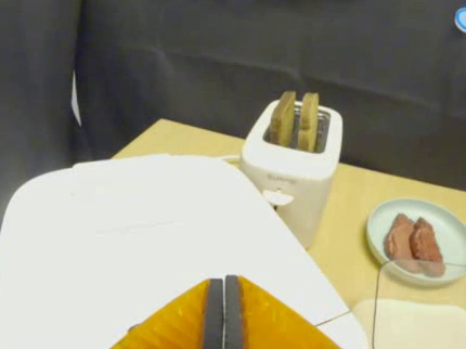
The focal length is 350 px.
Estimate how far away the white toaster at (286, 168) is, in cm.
47.4
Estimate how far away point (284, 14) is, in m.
0.667
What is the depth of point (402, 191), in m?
0.658
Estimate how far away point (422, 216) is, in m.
0.563
